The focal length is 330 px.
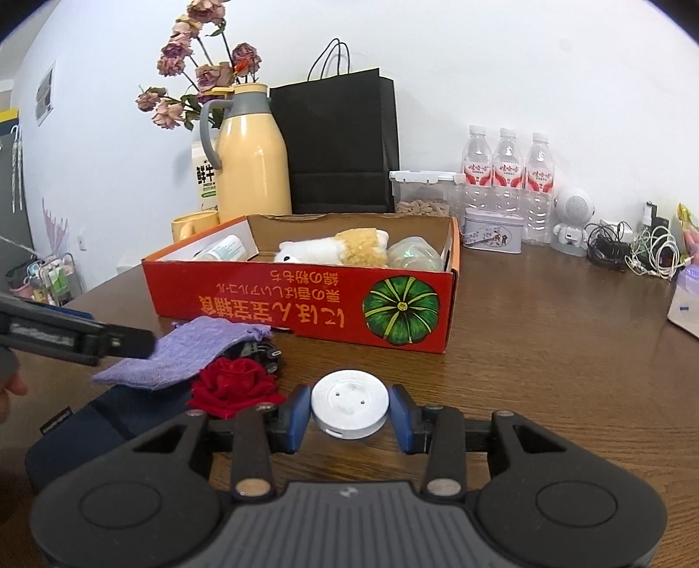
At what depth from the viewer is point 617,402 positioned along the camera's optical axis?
0.181 meters

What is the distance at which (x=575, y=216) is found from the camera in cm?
49.4

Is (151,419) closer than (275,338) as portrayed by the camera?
Yes

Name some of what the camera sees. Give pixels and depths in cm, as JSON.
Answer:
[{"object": "red fabric rose", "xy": [233, 384], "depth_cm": 18.5}, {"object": "round white puck", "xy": [350, 403], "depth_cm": 13.6}, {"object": "pouch", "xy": [187, 353], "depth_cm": 23.6}, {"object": "dark blue case", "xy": [105, 419], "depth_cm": 14.6}, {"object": "red cardboard box", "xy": [306, 300], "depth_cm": 26.8}]

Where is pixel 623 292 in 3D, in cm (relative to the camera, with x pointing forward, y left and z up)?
(36.0, -41.2, 3.5)

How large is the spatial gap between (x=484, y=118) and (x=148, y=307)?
0.681m

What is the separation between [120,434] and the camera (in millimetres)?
142

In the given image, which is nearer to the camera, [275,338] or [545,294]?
[275,338]

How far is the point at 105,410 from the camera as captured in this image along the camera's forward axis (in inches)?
5.97

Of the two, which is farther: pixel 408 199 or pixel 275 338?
pixel 408 199

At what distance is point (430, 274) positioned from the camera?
0.227 meters

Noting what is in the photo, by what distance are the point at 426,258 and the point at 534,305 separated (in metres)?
0.142

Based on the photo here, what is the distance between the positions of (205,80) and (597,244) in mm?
841

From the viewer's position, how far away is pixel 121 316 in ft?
1.160

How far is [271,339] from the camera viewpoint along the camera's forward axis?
0.288 metres

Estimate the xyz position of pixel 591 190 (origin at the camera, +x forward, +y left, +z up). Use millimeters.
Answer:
(500, -501, 258)

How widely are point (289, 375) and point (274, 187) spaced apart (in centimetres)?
40.7

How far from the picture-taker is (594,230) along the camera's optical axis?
498 mm
